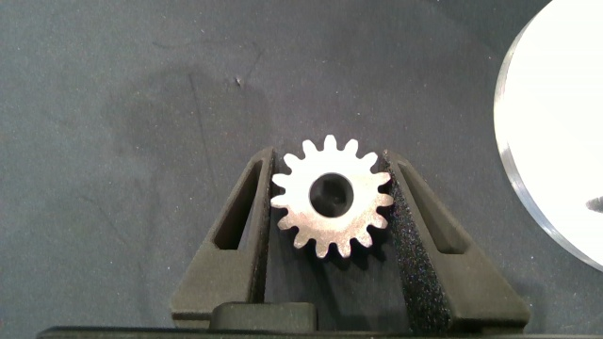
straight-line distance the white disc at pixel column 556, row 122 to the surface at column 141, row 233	179 mm.
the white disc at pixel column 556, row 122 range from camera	126 mm.
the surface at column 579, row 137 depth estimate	125 mm.
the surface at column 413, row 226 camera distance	87 mm.
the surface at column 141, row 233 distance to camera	127 mm.
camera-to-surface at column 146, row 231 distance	127 mm.
